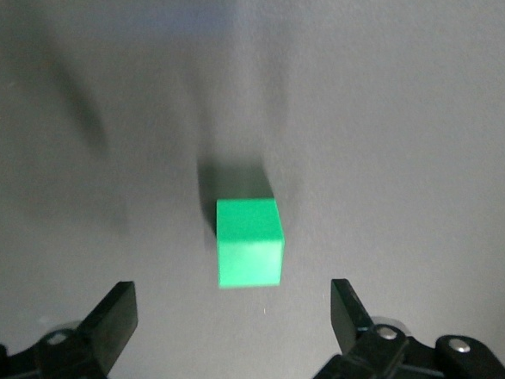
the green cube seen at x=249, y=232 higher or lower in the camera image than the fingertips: higher
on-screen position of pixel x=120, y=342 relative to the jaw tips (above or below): below
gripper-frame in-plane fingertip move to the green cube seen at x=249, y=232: right: 0.3 inches, up: 1.2 inches
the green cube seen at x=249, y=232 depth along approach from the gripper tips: 0.5 inches
